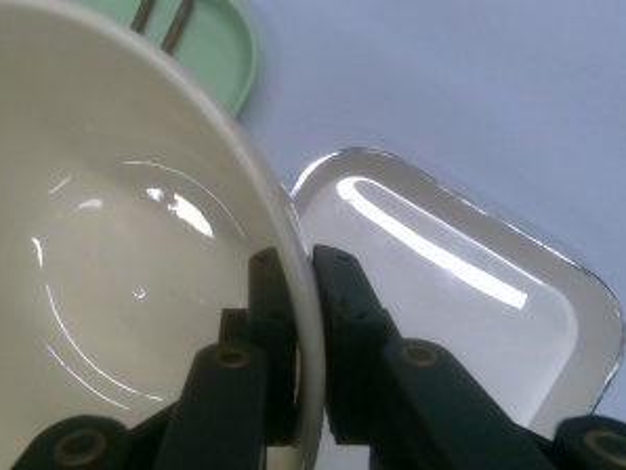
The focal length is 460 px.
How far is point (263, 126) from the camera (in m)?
0.21
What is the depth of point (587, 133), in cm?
20.2
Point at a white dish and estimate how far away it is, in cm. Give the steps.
Pixel: (482, 292)
Edge pixels: (317, 164), (604, 386)
Size in the image = sqrt((604 - 317)^2 + (386 - 164)^2) = 363 px
Actual size ≈ 16.8 cm
Depth = focal length * actual size / size in the image = 460 * 16.8 / 363 = 21.3 cm
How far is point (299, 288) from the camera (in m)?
0.08
